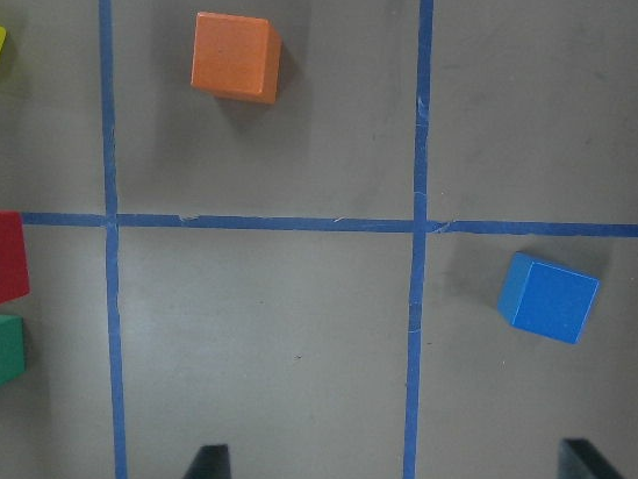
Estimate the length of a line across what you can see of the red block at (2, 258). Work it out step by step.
True size ≈ 5.0 cm
Edges: (2, 212), (2, 301)
Size in pixels = 301 − 212 = 89 px
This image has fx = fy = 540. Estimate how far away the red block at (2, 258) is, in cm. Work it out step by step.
Distance from the camera = focal length × true size ÷ size in pixels = 540 × 5.0 ÷ 89 = 30.3 cm
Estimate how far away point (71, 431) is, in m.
0.460
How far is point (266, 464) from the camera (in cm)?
45.6
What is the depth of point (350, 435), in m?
0.449
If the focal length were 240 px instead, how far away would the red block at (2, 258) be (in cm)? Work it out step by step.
Distance from the camera = focal length × true size ÷ size in pixels = 240 × 5.0 ÷ 89 = 13.5 cm
